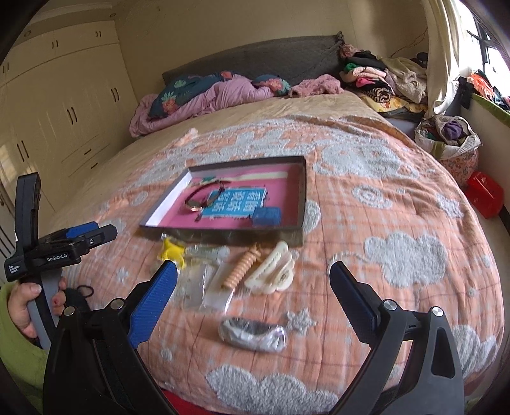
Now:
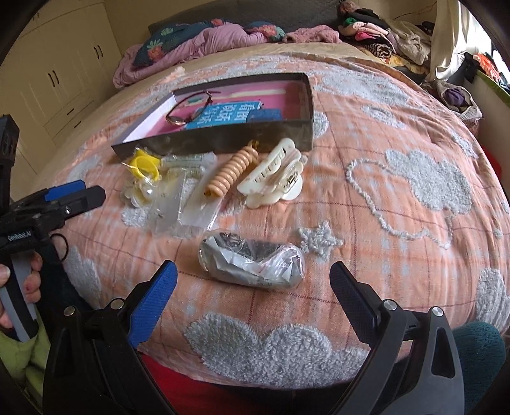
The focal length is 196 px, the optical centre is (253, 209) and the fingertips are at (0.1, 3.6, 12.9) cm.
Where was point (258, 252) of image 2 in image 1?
[257, 331]
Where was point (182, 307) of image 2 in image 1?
[205, 360]
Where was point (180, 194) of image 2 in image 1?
[203, 282]
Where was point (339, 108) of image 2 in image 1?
[332, 195]
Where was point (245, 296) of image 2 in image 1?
[249, 355]
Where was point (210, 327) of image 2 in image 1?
[225, 373]
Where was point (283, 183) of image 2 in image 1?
[277, 280]
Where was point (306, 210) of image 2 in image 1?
[293, 298]
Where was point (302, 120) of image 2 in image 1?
[294, 227]
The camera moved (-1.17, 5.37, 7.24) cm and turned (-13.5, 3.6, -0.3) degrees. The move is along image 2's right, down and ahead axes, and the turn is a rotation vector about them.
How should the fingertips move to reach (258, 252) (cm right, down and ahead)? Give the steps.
Same point in image 1: (257, 331)
Lens distortion: too large to triangulate
Depth by eye ~ 12.9 cm
Right of the camera = (x - centre x) * depth / focal length = (258 - 253) * 12.9 / 196 = 0.3 cm
Down from the camera = (y - centre y) * depth / focal length = (252 - 209) * 12.9 / 196 = 2.8 cm
Offset = (right, down, depth) - fingertips = (0.3, 2.8, 12.9) - (0.1, 3.6, 12.9) = (0.2, -0.8, 0.0) cm
Is that point where the fingertips would close? yes
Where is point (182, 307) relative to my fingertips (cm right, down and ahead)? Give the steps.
Same point in image 1: (205, 360)
Lens distortion: too large to triangulate
Depth by eye ~ 13.9 cm
Right of the camera ~ -5.8 cm
Down from the camera ~ 8.1 cm
Offset = (right, down, depth) - fingertips = (-5.8, 8.1, 13.9) - (0.1, 3.6, 12.9) = (-5.9, 4.5, 1.0) cm
Is that point where the fingertips would close? no
